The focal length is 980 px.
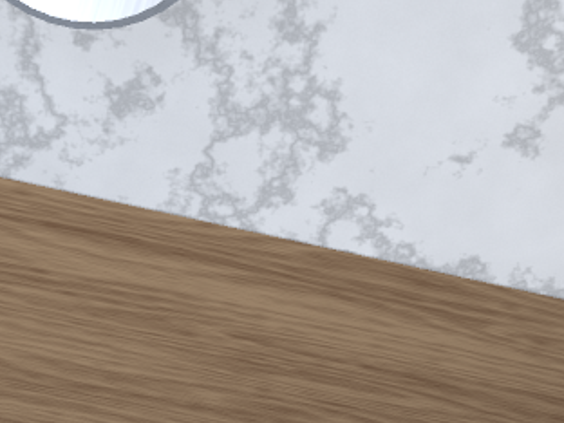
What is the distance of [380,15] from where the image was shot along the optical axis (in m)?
0.343

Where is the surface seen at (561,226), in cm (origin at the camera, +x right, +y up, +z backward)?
(10.8, -0.6, -39.4)

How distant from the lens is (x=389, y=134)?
0.367 m

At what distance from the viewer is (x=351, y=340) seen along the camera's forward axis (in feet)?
4.354

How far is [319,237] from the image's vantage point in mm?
388

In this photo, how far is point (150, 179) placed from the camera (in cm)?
36.8

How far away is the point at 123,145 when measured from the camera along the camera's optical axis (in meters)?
0.360

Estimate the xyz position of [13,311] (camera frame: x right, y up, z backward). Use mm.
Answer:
(-353, -132, -1259)

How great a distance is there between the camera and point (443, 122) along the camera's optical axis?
36.6 cm

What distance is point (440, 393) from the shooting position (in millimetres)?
1387

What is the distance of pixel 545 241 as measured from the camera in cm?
39.7
